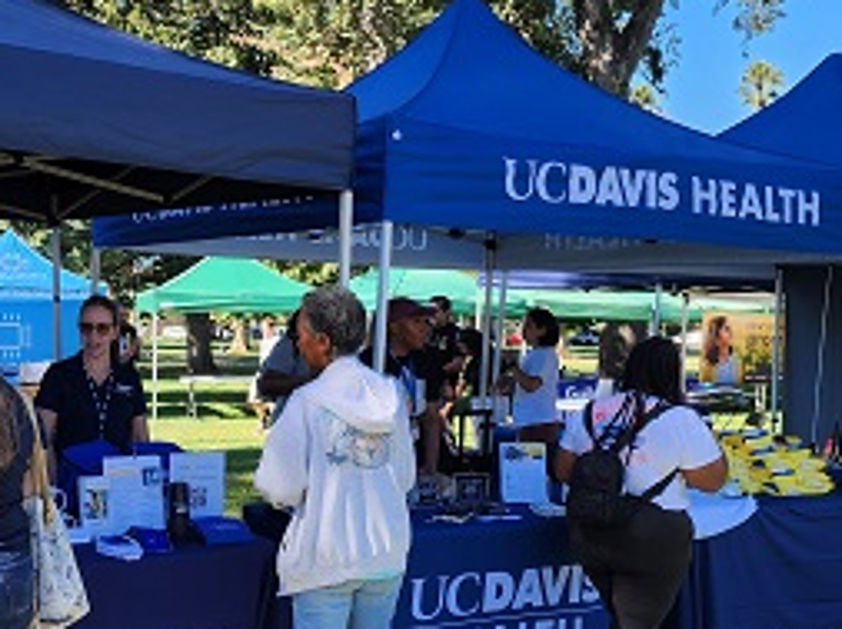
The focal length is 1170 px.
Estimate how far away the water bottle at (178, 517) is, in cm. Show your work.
Edge pixels: (173, 482), (184, 545)
Actual size ≈ 22.1 cm
Size in the image = √((184 − 173)² + (545 − 482)²) = 64 px
Distance = focal length × actual size / size in the image = 1170 × 22.1 / 64 = 404.0 cm
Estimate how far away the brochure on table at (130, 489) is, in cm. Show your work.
Edge pixels: (123, 456), (123, 532)
Actual size ≈ 25.4 cm
Size in the image = 532 − 456 = 76 px
Distance = focal length × actual size / size in the image = 1170 × 25.4 / 76 = 391.0 cm
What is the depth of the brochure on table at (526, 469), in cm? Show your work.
Edge pixels: (525, 442), (525, 505)
Actual size ≈ 27.2 cm
Size in the image = 505 − 442 = 63 px
Distance = focal length × actual size / size in the image = 1170 × 27.2 / 63 = 505.1 cm
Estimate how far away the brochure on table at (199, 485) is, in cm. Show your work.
Edge pixels: (195, 450), (195, 518)
Actual size ≈ 23.8 cm
Size in the image = 518 − 450 = 68 px
Distance = focal length × actual size / size in the image = 1170 × 23.8 / 68 = 409.5 cm
